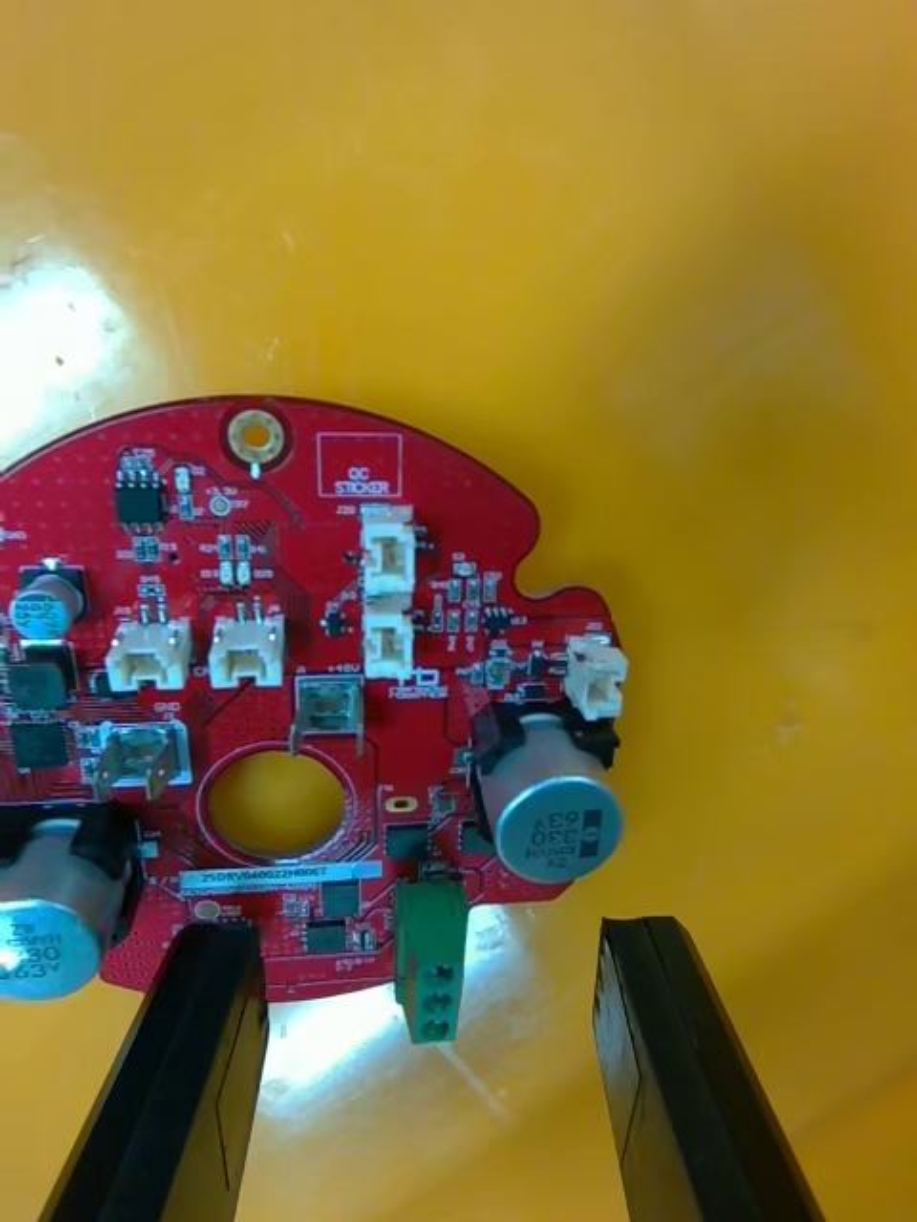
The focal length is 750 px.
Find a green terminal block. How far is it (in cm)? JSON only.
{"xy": [432, 955], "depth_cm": 10.2}
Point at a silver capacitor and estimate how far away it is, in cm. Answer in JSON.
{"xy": [554, 810], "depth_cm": 8.7}
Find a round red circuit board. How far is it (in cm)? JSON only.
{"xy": [325, 573], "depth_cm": 9.0}
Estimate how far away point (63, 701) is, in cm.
9.0
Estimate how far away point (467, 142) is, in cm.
9.3
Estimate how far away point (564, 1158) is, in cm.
13.2
